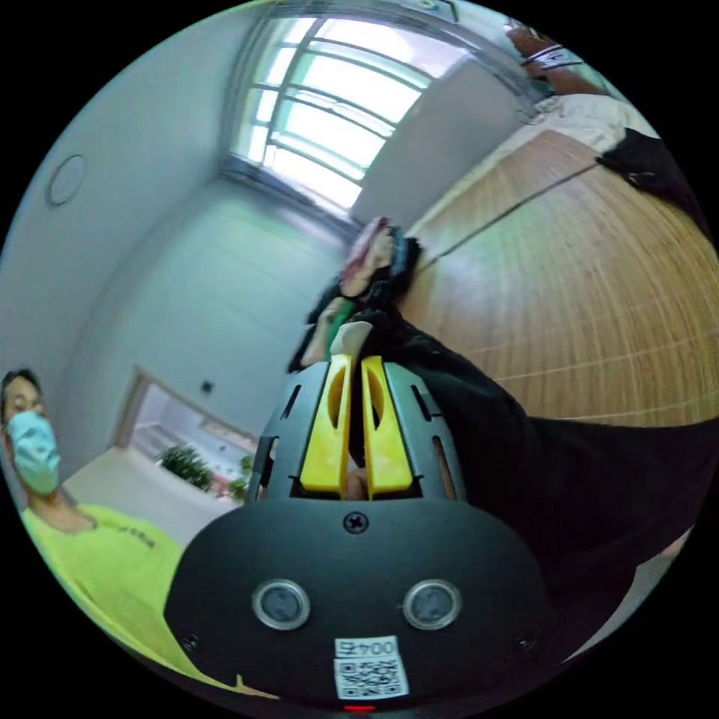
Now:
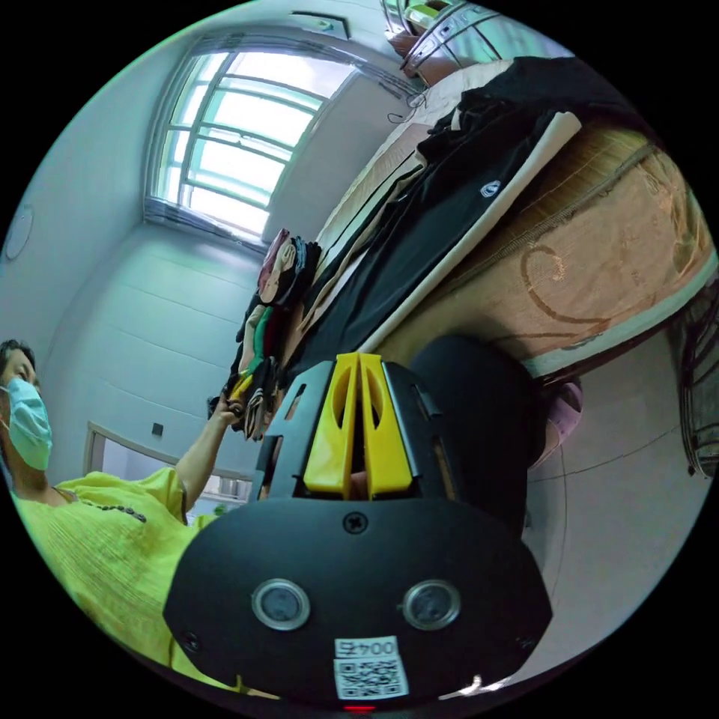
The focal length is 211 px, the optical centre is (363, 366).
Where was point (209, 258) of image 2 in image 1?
[289, 225]
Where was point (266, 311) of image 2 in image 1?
[347, 307]
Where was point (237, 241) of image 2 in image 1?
[322, 212]
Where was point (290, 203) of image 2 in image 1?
[387, 182]
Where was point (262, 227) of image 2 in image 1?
[352, 202]
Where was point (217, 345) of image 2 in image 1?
[285, 316]
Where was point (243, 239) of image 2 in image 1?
[328, 211]
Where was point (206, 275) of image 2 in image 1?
[284, 242]
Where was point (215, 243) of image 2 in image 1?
[297, 209]
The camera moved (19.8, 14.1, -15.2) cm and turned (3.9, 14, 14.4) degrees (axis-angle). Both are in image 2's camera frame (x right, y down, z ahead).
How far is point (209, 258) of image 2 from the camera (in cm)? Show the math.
In image 1: (289, 225)
Lens distortion: too large to triangulate
Estimated depth: about 206.8 cm
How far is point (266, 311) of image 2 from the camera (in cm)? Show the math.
In image 1: (347, 307)
Lens distortion: too large to triangulate
Estimated depth: about 117.7 cm
